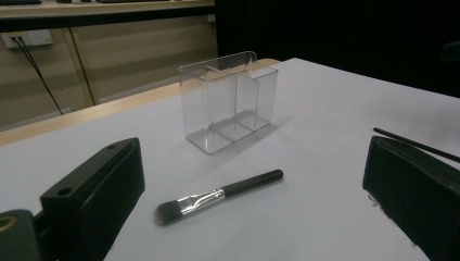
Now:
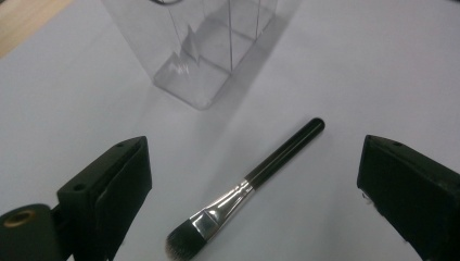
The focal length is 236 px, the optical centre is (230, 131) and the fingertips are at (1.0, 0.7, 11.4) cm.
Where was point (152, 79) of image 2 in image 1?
[186, 136]
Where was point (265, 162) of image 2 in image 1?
[237, 183]
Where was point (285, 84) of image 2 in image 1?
[266, 153]
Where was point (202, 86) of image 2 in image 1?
[213, 143]
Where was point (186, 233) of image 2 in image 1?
[171, 204]
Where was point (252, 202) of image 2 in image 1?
[222, 202]
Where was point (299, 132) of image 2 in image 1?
[265, 174]
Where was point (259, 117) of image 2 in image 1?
[243, 165]
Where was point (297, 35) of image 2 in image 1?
[282, 134]
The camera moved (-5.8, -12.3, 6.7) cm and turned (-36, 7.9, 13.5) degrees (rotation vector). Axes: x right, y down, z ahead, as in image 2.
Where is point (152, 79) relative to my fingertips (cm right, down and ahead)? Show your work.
Same point in image 1: (186, 136)
Lens distortion: small
Corrected for the turn = (186, 136) rotated by (36, -7.9, -13.5) degrees = (120, -16)
Parallax in y = -16 − 79 = -95 px
Pixels from centre = -16 − 131 = -147 px
Depth = (focal length × move down − pixels from centre × move ahead) / parallax = (236 × (-12.3) − (-147) × 6.7) / (-95) = (-2902.8 − (-984.9)) / (-95) = -1917.9 / (-95) = 20.2 cm
Right of the camera = (x − centre x) × depth / focal length = (152 − 230) × 20.2 / 236 = -6.7 cm
Down from the camera = (y − centre y) × depth / focal length = (79 − 131) × 20.2 / 236 = -4.5 cm
Offset = (right, down, depth) − fingertips = (-6.7, -4.5, 20.2) − (1.0, 0.7, 11.4) = (-7.7, -5.2, 8.8) cm
Between the fingers? no
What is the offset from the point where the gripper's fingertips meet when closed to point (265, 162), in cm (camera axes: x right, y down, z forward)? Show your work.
Same point in image 1: (237, 183)
Lens distortion: small
Corrected for the turn = (237, 183) rotated by (36, -7.9, -13.5) degrees = (197, 30)
Parallax in y = 30 − 162 = -132 px
Pixels from centre = 30 − 131 = -101 px
Depth = (focal length × move down − pixels from centre × move ahead) / parallax = (236 × (-12.3) − (-101) × 6.7) / (-132) = (-2902.8 − (-676.7)) / (-132) = -2226.1 / (-132) = 16.9 cm
Right of the camera = (x − centre x) × depth / focal length = (265 − 230) × 16.9 / 236 = 2.5 cm
Down from the camera = (y − centre y) × depth / focal length = (162 − 131) × 16.9 / 236 = 2.2 cm
Offset = (right, down, depth) − fingertips = (2.5, 2.2, 16.9) − (1.0, 0.7, 11.4) = (1.5, 1.5, 5.5) cm
Between the fingers? no
